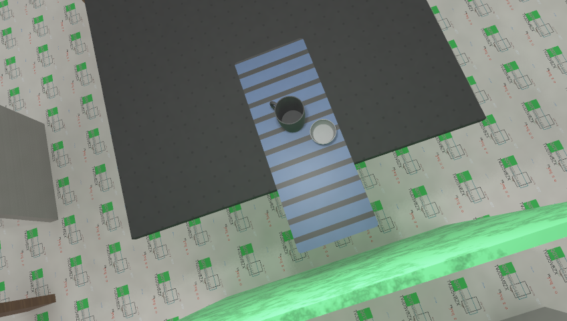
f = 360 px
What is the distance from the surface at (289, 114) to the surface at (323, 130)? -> approx. 0.13 m
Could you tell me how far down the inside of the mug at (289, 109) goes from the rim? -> approx. 0.10 m
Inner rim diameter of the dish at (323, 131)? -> approx. 0.08 m
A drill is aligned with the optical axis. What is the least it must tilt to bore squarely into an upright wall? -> approx. 75 deg
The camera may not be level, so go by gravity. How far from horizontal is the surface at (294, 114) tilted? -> approx. 1 deg
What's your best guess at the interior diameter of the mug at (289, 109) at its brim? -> approx. 0.09 m
